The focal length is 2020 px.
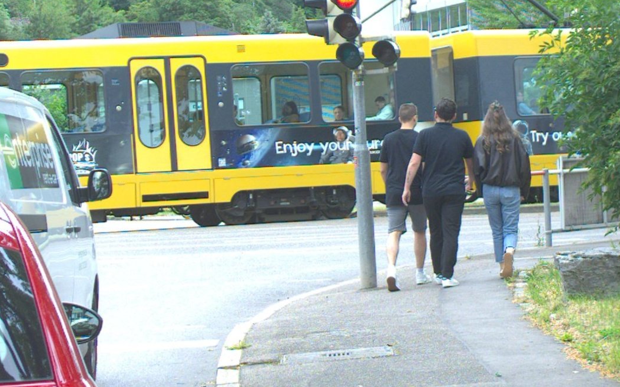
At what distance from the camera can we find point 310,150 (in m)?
36.5

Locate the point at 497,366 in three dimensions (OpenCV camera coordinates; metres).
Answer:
(1.17, 1.08, 12.66)

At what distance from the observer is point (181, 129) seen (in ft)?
125

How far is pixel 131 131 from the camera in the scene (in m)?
35.4

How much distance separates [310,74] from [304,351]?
2259 cm

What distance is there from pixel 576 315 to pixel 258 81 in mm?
24159

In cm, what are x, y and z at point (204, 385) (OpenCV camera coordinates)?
(-71, 129, 1357)

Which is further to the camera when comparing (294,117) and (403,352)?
(294,117)

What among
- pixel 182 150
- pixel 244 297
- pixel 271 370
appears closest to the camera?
pixel 271 370

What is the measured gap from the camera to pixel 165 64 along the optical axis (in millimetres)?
35593

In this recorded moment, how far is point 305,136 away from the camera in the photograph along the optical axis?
1432 inches

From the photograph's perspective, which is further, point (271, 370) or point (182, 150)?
point (182, 150)

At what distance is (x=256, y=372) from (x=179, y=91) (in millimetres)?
24766

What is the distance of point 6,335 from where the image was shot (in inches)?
180

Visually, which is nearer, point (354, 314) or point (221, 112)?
point (354, 314)

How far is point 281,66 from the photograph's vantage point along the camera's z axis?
36.6m

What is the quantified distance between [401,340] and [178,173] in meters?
21.4

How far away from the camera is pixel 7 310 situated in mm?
4471

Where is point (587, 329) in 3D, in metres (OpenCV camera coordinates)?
(1.96, 0.95, 14.27)

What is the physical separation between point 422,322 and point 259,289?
5.72 metres

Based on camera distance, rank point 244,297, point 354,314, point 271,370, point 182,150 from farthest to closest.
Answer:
point 182,150
point 244,297
point 354,314
point 271,370

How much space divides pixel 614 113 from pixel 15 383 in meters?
14.4

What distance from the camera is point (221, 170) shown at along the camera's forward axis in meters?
35.9
